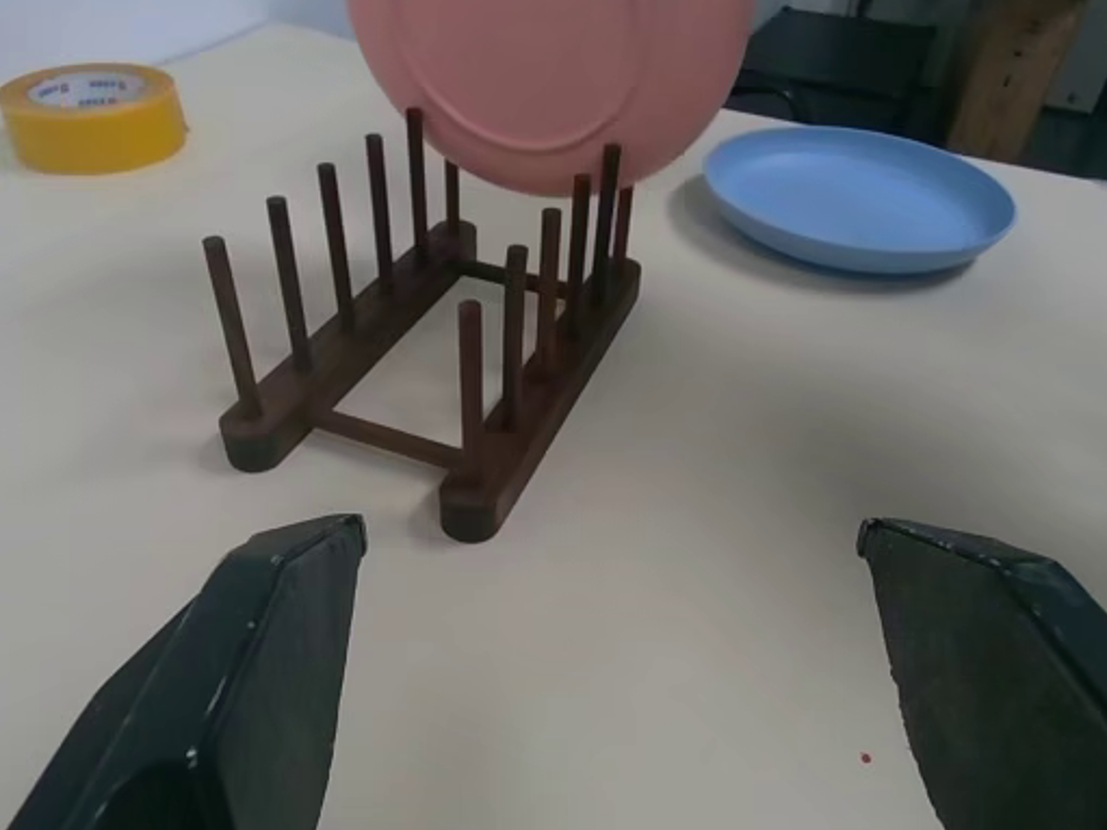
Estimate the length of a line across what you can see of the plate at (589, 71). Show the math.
Actual size ≈ 15.1 cm
Edge pixels: (371, 71), (737, 71)
Size in pixels = 737 − 371 = 366 px
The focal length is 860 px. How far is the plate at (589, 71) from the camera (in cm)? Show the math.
Distance from the camera = focal length × actual size / size in pixels = 860 × 15.1 / 366 = 35.5 cm
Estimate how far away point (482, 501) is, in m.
0.295
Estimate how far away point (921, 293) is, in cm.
45.9
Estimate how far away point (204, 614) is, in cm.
7.0
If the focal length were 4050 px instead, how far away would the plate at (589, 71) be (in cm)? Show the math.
Distance from the camera = focal length × actual size / size in pixels = 4050 × 15.1 / 366 = 167.1 cm
